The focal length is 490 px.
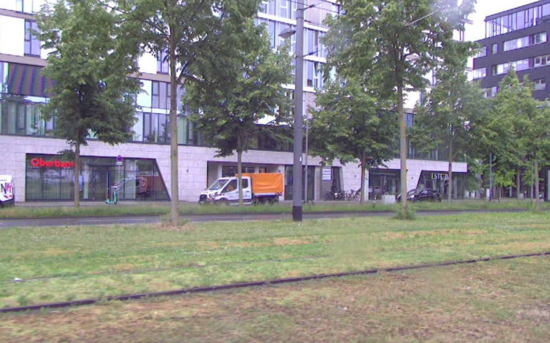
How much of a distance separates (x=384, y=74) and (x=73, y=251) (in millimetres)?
14859

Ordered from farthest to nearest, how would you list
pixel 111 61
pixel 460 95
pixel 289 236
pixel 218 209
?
pixel 460 95 > pixel 218 209 > pixel 111 61 > pixel 289 236

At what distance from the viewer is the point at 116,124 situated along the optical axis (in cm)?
2720

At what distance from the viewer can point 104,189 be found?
37982 mm

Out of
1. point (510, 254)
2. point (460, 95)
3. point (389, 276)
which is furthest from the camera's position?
point (460, 95)

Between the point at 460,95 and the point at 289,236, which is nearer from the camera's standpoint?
the point at 289,236

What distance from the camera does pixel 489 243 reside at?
36.9ft

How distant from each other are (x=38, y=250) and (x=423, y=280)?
647 centimetres

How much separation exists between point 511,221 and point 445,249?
9169 mm

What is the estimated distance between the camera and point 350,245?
33.7 ft

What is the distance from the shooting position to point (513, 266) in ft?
28.8

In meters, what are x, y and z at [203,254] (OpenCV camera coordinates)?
(-1.27, 1.41, 8.62)

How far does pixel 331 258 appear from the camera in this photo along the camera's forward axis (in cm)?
869

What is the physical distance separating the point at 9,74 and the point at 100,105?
12.9 metres

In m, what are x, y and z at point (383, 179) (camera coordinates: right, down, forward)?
(14.10, 1.05, 66.91)

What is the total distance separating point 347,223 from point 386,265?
24.8ft

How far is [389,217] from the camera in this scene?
19.1 m

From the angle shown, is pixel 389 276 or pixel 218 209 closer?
pixel 389 276

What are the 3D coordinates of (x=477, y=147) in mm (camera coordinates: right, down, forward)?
(15803, -1782, 40979)

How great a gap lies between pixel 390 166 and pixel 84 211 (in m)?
41.4

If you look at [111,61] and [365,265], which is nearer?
[365,265]

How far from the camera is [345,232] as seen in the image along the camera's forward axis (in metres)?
13.1

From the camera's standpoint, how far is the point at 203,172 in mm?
43140
